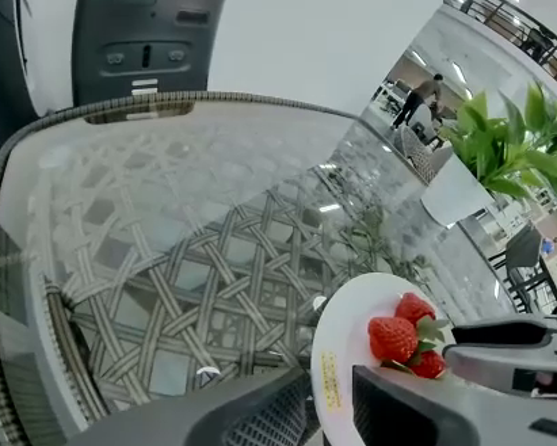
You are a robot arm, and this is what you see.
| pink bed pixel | Pink bed not visible |
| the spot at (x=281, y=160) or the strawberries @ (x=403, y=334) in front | The strawberries @ (x=403, y=334) |
